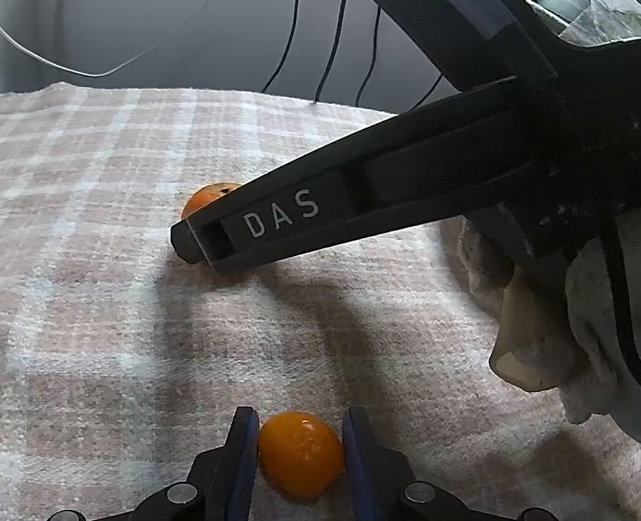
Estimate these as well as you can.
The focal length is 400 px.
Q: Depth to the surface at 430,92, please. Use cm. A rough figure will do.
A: About 51 centimetres from the camera.
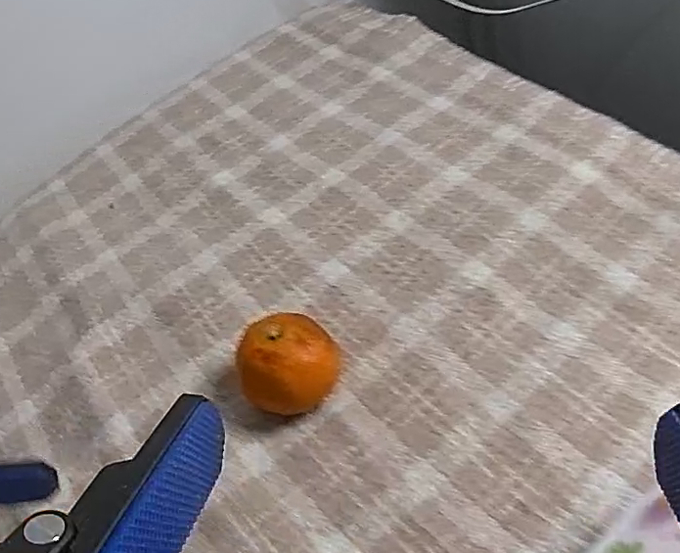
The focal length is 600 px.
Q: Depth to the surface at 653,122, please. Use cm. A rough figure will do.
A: About 42 centimetres from the camera.
